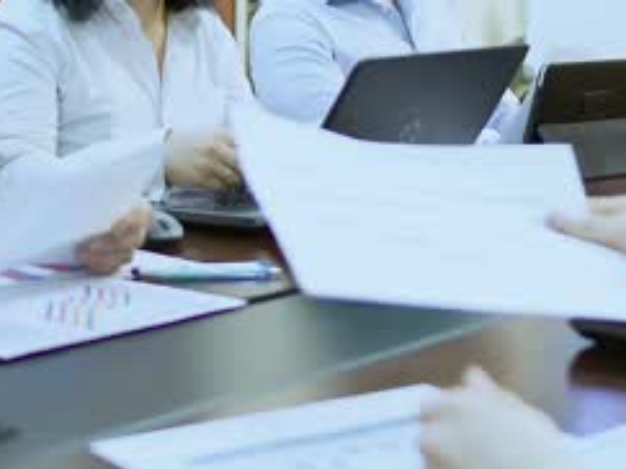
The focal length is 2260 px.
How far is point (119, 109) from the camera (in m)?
2.732
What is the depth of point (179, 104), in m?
2.823
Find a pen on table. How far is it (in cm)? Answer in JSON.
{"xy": [209, 274], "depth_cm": 201.3}
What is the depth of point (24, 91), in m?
2.611
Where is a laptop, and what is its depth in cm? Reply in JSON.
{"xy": [385, 117], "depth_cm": 225.8}
